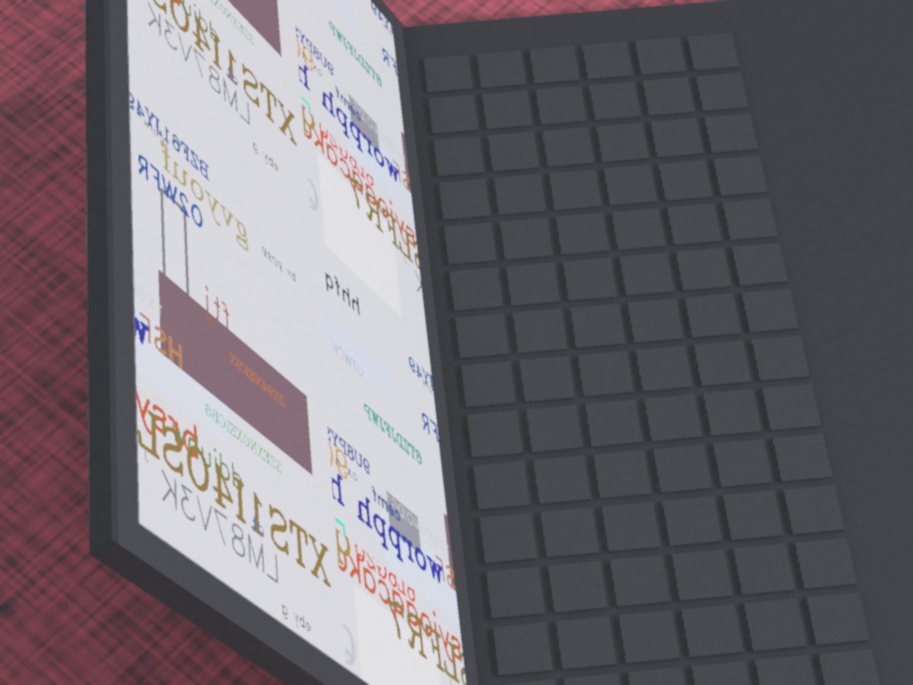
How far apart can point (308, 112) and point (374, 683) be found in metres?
0.193

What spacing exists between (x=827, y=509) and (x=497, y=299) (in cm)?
12.9

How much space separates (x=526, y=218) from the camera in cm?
76.6

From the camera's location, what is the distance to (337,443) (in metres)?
0.636

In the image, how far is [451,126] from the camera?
78.8 centimetres

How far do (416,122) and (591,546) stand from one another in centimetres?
17.9

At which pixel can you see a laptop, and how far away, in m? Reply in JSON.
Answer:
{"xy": [507, 337], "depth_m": 0.738}

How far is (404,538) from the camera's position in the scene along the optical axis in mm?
655

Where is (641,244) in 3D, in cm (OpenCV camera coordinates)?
(6.2, -3.3, 75.8)

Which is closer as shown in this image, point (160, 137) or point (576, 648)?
point (160, 137)

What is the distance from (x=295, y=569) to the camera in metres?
0.584

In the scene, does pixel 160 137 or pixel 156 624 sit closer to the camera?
pixel 160 137

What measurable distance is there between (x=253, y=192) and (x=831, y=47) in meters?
0.260

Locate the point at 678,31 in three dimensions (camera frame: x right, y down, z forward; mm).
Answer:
(80, -112, 813)

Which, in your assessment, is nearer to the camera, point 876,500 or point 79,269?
point 876,500

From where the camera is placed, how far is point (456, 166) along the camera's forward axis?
77.8cm

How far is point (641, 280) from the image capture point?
0.749m

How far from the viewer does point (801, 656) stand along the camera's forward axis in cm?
67.0
